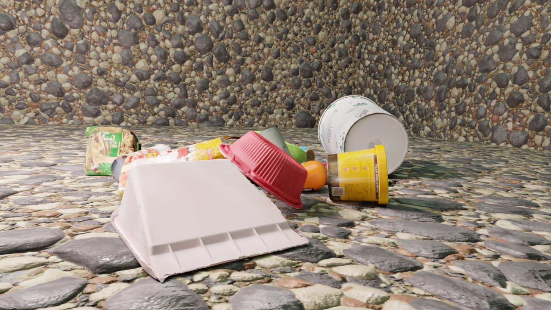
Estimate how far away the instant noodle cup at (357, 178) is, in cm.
79.7
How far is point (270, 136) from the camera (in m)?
1.08
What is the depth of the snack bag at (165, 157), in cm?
78.5
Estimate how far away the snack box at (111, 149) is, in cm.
99.9
